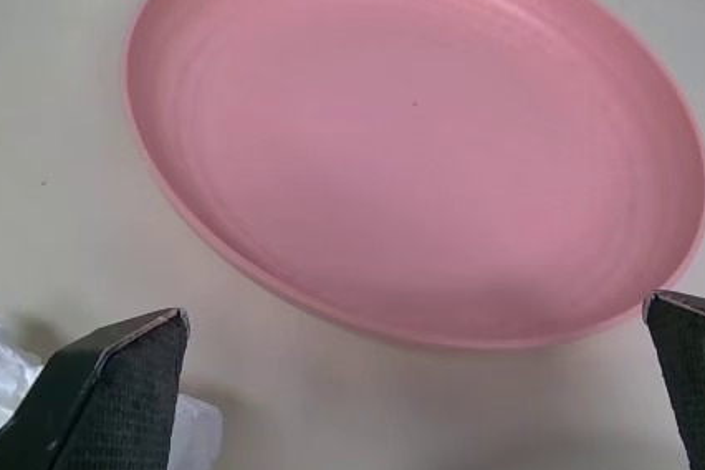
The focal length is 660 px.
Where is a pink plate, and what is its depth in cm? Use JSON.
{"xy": [417, 126], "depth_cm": 24.2}
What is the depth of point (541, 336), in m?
0.18
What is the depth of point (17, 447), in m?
0.06
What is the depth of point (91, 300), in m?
0.17
